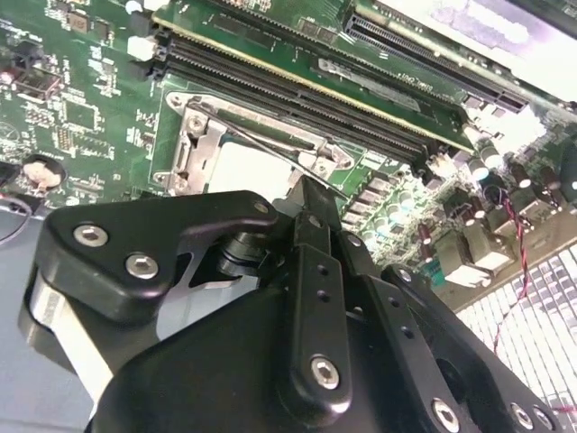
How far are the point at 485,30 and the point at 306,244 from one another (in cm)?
6.8

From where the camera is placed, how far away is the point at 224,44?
12.4cm

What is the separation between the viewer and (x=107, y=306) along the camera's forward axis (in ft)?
0.225

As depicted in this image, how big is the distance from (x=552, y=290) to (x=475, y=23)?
251 millimetres

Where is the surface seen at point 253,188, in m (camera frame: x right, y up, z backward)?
(-0.019, 0.015, -0.207)

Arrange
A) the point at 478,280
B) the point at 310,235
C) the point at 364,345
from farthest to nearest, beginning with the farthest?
1. the point at 478,280
2. the point at 310,235
3. the point at 364,345

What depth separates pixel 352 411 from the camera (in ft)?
0.220

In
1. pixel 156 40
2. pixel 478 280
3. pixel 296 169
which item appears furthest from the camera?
pixel 478 280

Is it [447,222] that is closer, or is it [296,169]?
[296,169]

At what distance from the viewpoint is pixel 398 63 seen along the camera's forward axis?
0.158 m

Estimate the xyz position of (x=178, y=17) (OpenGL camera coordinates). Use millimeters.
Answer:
(-38, 68, -123)

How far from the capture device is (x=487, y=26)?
0.262 ft

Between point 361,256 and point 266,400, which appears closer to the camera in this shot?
point 266,400

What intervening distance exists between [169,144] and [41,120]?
2.70 inches

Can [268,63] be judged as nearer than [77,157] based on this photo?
Yes

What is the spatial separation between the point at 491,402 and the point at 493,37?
0.274 feet

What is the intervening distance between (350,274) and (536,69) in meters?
0.072

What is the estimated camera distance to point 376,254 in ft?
0.864

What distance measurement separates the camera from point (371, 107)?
138 mm

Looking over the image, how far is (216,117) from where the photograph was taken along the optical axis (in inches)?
7.00

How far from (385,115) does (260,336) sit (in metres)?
0.102

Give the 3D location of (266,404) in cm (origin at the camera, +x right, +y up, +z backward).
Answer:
(-0.4, -3.3, -6.2)

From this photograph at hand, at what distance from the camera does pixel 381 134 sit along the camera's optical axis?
181mm
